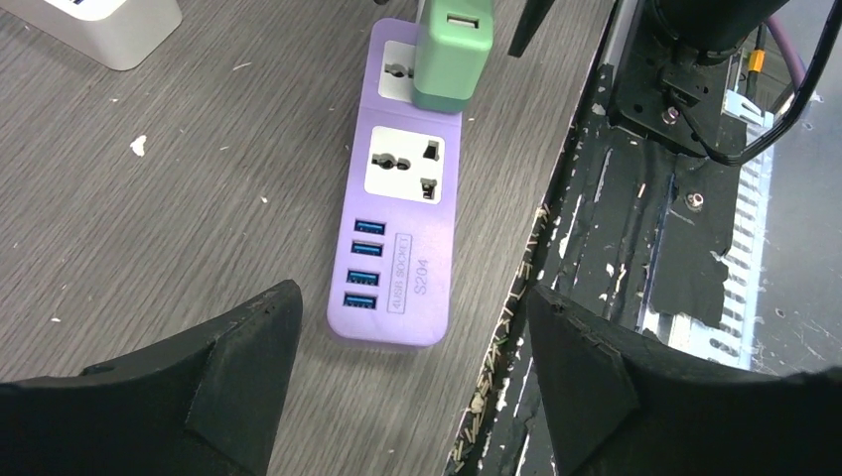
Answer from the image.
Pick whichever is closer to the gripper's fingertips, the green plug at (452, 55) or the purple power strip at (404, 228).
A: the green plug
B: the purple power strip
B
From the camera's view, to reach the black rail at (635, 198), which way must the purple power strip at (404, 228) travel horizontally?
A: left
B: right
B
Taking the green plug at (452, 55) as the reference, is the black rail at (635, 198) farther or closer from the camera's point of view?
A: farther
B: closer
A
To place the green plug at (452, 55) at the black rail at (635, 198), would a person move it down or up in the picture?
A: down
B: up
A
